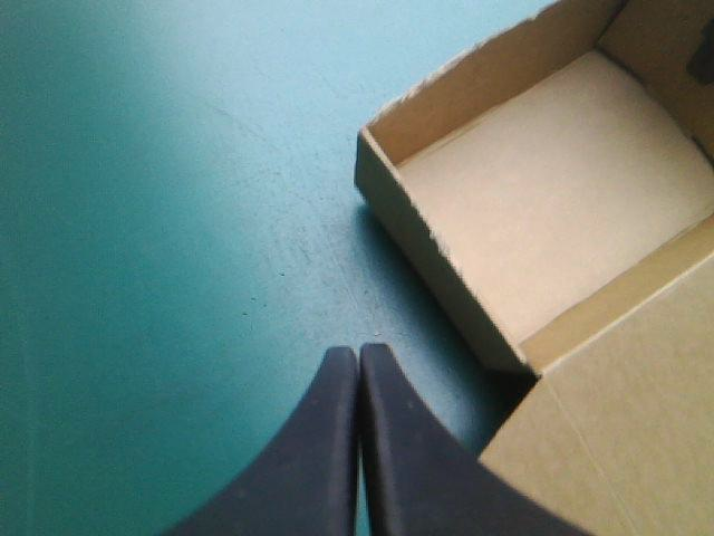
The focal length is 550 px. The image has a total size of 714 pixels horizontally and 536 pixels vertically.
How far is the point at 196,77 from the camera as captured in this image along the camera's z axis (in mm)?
493

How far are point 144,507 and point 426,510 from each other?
36.9 centimetres

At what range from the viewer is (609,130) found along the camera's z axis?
453mm

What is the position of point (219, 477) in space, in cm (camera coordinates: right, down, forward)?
(-9.0, 16.0, 37.5)

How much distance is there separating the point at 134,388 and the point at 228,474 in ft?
0.298

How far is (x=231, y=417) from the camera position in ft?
1.277

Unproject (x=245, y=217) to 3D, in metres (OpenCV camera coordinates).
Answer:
(-0.086, -0.019, 0.447)

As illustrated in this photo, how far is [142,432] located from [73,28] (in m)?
0.366

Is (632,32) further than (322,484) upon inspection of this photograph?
Yes

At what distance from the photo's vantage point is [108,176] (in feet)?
1.493

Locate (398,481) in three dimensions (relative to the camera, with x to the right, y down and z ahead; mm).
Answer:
(6, 30, 69)

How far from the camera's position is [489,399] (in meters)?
0.397

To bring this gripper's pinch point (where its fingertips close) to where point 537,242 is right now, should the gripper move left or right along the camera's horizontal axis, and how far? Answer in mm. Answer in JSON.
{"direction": "right", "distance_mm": 139}

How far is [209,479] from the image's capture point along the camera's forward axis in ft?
1.229

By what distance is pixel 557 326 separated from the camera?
375 millimetres

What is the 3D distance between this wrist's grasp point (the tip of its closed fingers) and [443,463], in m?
0.048

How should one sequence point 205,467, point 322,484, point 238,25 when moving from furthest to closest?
point 238,25
point 205,467
point 322,484

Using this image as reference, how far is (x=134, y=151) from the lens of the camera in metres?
0.464

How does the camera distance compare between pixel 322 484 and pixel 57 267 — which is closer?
pixel 322 484

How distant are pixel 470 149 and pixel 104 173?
0.300 m

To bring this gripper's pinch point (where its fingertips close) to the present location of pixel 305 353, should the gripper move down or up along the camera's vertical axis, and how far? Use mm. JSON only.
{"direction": "down", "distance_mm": 52}

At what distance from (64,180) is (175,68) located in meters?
0.136

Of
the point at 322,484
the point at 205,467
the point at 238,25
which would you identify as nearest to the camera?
the point at 322,484

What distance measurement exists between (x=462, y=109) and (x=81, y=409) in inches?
13.74

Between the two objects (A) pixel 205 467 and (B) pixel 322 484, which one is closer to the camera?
(B) pixel 322 484

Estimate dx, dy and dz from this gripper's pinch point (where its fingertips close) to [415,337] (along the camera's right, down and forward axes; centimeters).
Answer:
(4.5, 4.2, 29.3)

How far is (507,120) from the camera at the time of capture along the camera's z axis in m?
0.458
